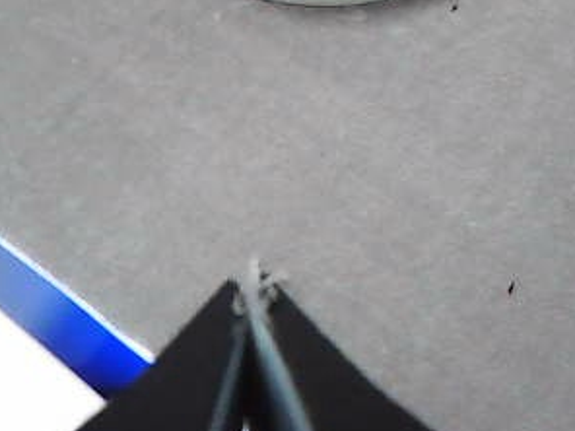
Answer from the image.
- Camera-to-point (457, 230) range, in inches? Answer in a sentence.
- Its depth is about 18in.
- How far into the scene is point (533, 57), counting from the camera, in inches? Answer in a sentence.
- The depth is 19in.
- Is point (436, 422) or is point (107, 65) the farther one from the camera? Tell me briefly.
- Point (107, 65).
